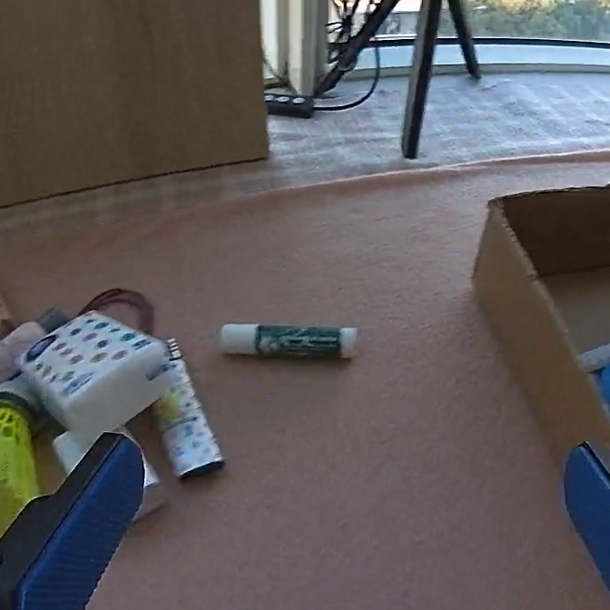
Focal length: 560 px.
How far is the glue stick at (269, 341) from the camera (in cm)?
29.6
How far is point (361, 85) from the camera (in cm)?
53.4
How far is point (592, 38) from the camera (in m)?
0.650
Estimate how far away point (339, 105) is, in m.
0.505
